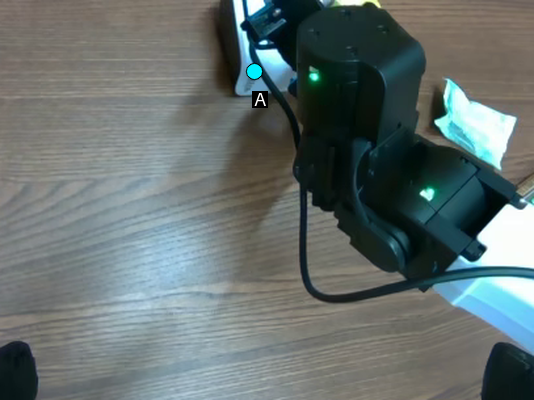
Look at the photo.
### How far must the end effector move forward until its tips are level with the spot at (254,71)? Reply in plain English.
The gripper's remaining advance to be level with the spot at (254,71) is 40.8 centimetres.

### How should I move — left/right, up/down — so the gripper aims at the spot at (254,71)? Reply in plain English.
For a straight-on approach to the spot at (254,71), shift the end effector 0.1 centimetres to the right and 1.1 centimetres up.

